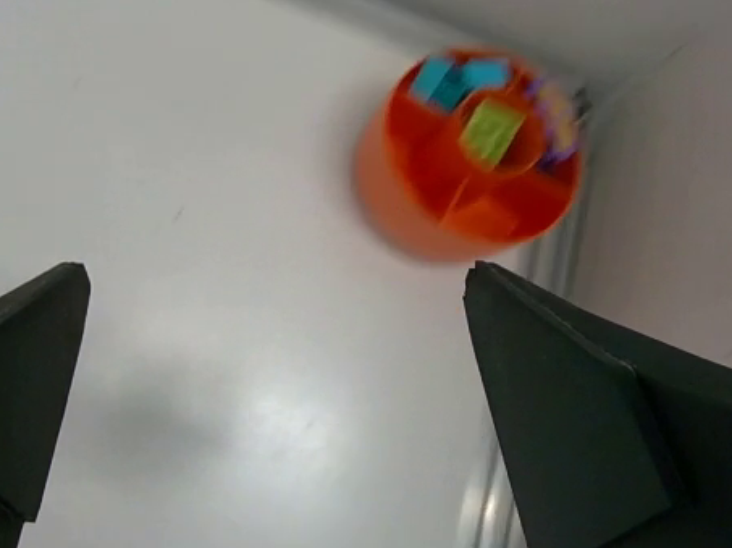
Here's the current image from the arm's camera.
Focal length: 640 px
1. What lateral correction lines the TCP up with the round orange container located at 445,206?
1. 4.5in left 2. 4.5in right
2. 4.5in right
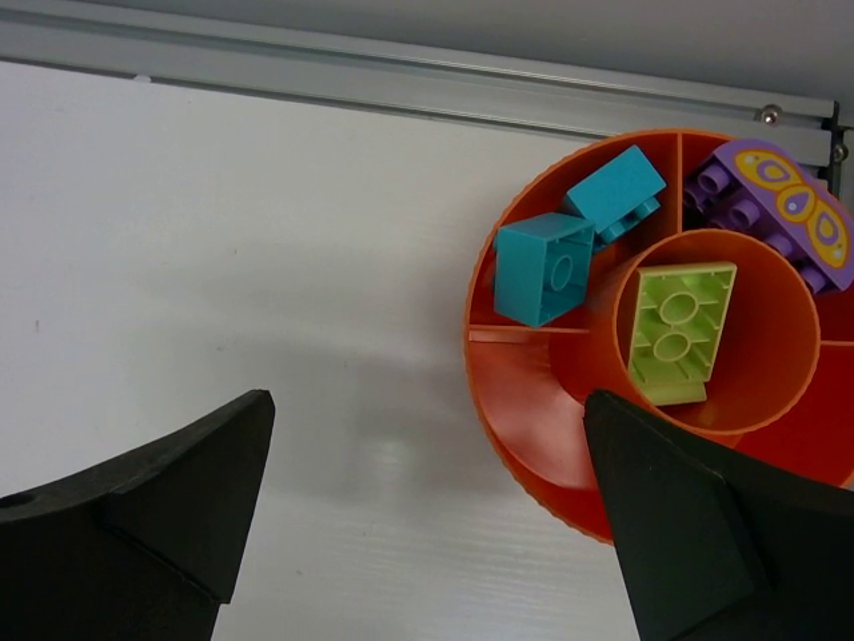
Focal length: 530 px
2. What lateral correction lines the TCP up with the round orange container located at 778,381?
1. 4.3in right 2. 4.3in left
1. 4.3in right
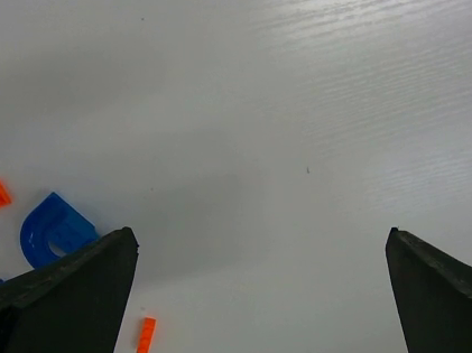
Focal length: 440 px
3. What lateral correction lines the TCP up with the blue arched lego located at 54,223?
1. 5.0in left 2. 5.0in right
1. 5.0in left
